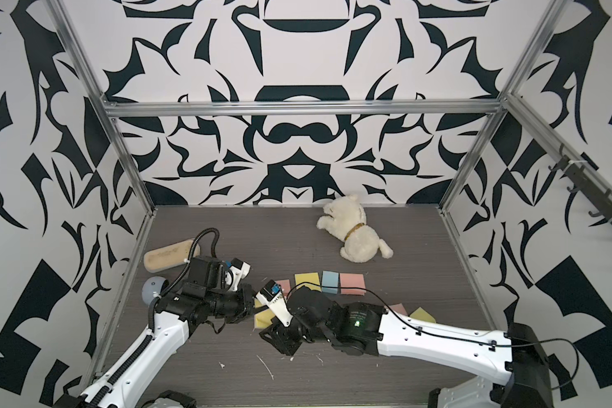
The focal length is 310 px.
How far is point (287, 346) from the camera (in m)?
0.622
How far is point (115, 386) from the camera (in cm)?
43.3
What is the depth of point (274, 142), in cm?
105.4
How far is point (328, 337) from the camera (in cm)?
53.7
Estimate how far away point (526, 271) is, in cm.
86.2
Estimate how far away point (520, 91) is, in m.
0.887
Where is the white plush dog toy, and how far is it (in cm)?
(345, 218), 105.4 cm
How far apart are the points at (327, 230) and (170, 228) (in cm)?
60.1
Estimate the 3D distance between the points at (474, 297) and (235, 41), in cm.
103.1
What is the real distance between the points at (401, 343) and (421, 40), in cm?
77.6
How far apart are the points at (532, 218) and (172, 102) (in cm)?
106.9
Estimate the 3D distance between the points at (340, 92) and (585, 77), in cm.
55.9
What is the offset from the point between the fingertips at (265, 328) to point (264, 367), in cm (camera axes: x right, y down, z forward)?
-1.0, 14.3, 13.0
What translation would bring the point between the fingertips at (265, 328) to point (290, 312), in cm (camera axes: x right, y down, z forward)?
5.5, -7.9, -17.7
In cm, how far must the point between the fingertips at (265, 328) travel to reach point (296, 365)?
20.7
